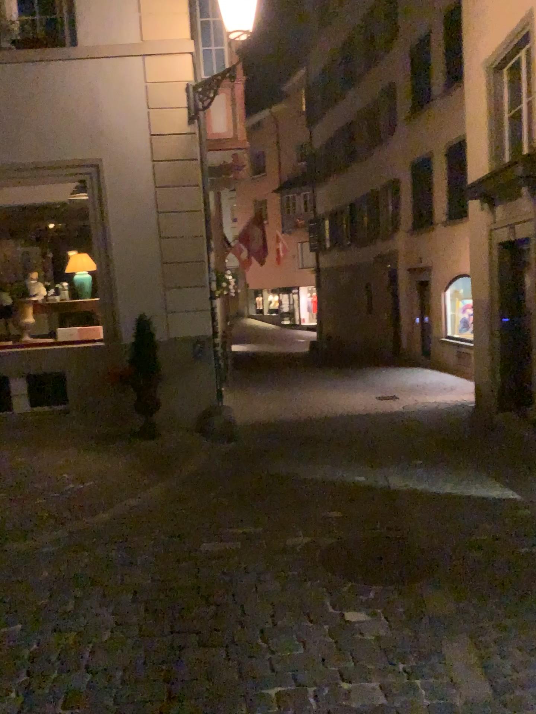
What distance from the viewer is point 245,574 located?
137 inches

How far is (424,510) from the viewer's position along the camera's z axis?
445 cm

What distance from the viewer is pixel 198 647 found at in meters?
2.70

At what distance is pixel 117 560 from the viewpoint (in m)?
3.70

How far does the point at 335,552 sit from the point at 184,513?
1.37 metres

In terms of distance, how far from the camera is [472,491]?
15.3ft

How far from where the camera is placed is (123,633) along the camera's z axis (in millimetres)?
2844

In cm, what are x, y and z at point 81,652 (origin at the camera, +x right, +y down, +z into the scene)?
(-84, 137, 268)

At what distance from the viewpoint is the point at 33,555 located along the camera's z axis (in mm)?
3834

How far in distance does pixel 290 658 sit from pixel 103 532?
82.2 inches

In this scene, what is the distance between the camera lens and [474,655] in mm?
2586

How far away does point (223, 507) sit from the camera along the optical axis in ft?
15.5

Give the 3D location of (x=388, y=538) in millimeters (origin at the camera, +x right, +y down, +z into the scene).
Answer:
(815, 1272, 3994)

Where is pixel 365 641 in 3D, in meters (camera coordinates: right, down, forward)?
(0.45, 1.34, 2.72)
